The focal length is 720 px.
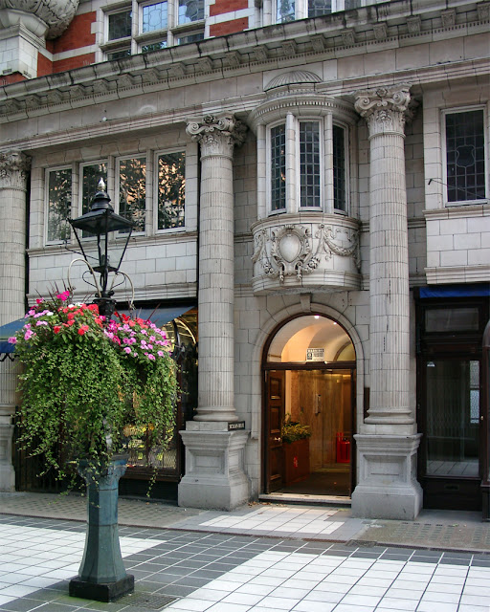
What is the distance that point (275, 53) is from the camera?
1448 cm

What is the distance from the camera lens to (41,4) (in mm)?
17375

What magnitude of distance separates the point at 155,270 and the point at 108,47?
6.00 m

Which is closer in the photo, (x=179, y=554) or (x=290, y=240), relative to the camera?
(x=179, y=554)

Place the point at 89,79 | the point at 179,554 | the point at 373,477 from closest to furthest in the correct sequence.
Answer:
the point at 179,554, the point at 373,477, the point at 89,79

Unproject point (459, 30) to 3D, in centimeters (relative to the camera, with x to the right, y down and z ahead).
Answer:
(396, -509, 1320)

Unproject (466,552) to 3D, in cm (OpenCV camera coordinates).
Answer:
(311, 346, 1005)

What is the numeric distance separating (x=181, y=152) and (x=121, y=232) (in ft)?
7.66

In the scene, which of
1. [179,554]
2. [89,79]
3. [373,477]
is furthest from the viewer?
[89,79]

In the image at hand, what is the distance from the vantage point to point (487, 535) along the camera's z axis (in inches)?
437

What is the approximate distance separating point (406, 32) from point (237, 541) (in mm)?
9663

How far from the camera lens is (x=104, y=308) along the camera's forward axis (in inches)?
344

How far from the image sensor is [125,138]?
16.6 metres

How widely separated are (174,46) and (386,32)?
436 cm

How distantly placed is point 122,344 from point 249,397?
707 centimetres

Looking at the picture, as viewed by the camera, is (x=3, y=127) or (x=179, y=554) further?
(x=3, y=127)

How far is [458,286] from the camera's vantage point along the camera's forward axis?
13.3 m

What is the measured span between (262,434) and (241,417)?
0.58 meters

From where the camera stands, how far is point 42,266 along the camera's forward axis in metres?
17.4

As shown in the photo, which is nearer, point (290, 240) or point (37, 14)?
point (290, 240)

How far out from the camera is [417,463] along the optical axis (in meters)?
13.5

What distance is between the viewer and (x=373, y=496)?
12570mm

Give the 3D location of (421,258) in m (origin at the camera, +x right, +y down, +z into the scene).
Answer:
(3.42, -0.92, 13.88)
